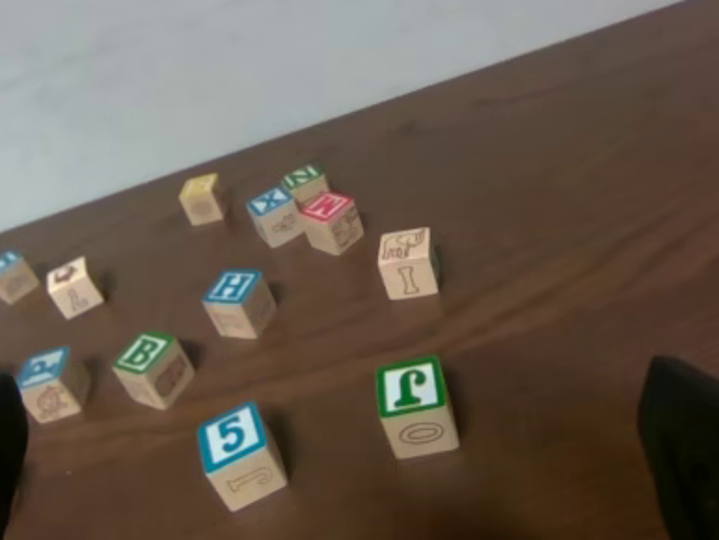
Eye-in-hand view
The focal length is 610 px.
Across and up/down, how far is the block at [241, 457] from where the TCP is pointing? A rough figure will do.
36 mm left / 141 mm down
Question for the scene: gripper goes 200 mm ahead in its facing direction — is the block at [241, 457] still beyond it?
No
